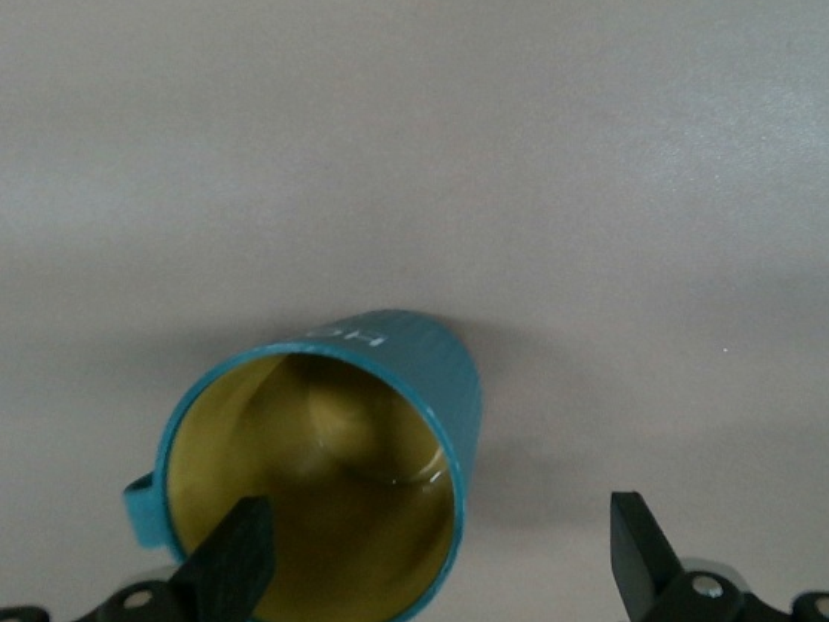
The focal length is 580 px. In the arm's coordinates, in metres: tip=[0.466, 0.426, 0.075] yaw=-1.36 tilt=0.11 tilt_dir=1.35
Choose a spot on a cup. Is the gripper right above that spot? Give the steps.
Cup: pixel (346, 421)
Where the gripper would land: (471, 424)
Gap right in the picture ≈ -0.052 m
Gap up in the picture ≈ 0.002 m
Picture right, in the arm's axes = (cos(yaw), sin(yaw)) = (cos(-1.36), sin(-1.36)) = (0.209, -0.978)
Picture up, in the arm's axes = (-sin(yaw), cos(yaw)) = (0.978, 0.209)
Move = gap right · picture right + gap up · picture up = -0.052 · (0.209, -0.978) + 0.002 · (0.978, 0.209) = (-0.009, 0.051) m
Goal = tip + move = (0.466, 0.426) + (-0.009, 0.051) = (0.457, 0.477) m
Length of the move = √((-0.009)² + 0.051²) = 0.052 m
Lined up (within 0.02 m)? 0.052 ≥ 0.02, so no
